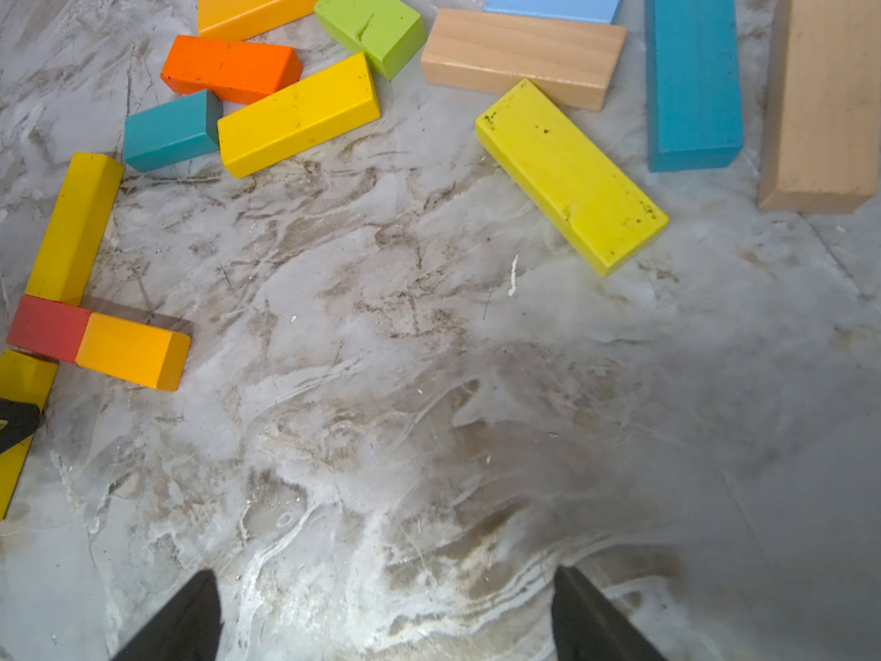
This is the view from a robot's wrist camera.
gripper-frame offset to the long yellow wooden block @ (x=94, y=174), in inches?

Move 7.3 in to the left, 2.4 in up and 8.6 in forward.

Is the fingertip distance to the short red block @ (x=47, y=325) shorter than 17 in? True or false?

true

